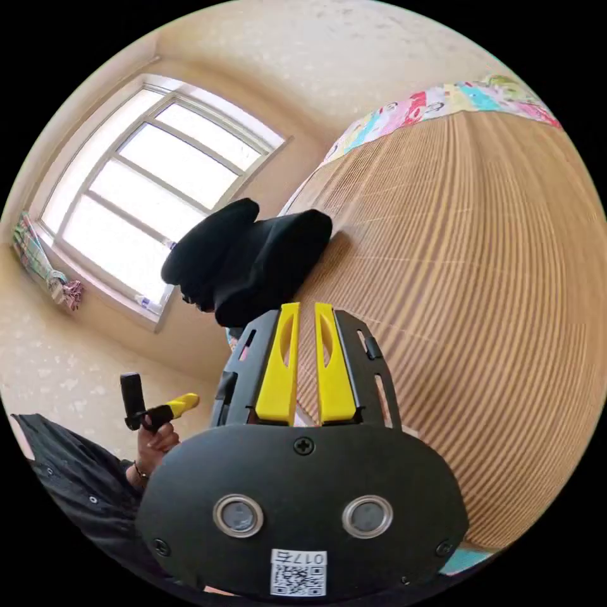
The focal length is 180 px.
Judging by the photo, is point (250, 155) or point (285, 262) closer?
point (285, 262)

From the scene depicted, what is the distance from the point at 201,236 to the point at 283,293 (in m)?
0.33

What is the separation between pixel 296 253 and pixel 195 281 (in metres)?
0.34

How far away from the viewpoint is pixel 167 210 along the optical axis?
1.10 meters

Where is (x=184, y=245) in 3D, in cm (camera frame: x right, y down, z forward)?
(-34.9, -19.4, 44.9)

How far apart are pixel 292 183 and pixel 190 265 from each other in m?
1.32

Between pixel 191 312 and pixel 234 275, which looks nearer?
pixel 234 275

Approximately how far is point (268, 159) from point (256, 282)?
1.48m

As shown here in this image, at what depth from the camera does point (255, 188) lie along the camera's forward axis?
123.3 cm

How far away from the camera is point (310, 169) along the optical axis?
1.33 metres

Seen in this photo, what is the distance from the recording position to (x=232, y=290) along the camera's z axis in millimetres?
377

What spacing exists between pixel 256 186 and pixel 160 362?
1684 millimetres

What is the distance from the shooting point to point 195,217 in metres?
1.23

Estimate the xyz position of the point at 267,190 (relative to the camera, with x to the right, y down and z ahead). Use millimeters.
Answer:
(-275, -993, 1274)

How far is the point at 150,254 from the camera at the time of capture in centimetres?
112.3

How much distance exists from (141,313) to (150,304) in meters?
0.11

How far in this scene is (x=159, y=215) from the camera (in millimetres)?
1073

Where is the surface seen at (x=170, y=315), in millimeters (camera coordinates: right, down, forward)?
(-1044, 46, 1201)

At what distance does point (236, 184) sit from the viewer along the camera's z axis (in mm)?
1240

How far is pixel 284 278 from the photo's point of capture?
1.236 feet
